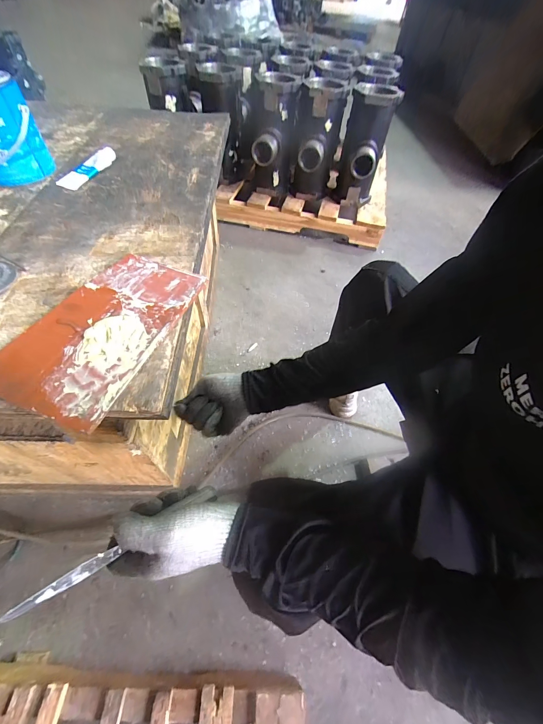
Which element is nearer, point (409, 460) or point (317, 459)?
point (409, 460)

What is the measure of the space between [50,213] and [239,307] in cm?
65.4

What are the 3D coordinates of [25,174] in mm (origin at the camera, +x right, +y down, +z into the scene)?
(-535, -408, 644)

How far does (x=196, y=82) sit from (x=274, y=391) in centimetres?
146.9

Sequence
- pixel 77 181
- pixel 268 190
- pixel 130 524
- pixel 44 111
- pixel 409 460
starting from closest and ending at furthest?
pixel 130 524
pixel 409 460
pixel 77 181
pixel 44 111
pixel 268 190

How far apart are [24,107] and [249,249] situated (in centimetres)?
87.2

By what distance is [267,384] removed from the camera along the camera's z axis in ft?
1.500

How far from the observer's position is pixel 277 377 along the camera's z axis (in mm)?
458

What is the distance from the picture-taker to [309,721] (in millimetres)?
551

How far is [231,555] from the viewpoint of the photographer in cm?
26.7

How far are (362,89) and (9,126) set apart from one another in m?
1.093

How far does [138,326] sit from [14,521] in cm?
65.3

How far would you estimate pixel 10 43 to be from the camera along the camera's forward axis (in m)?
1.587

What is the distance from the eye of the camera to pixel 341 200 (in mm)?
1339

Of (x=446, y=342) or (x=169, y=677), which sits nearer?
(x=446, y=342)

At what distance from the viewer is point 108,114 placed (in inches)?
34.72

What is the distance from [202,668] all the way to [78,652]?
243 millimetres

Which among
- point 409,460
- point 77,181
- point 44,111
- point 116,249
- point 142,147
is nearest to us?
point 409,460

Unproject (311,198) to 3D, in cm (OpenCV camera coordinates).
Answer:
(18.6, -74.9, 135.9)

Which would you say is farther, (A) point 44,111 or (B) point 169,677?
(A) point 44,111

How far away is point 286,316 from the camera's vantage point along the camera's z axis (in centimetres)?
115.0

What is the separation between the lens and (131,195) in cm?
64.4

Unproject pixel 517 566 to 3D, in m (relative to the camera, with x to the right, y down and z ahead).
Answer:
(0.286, 0.238, 0.344)
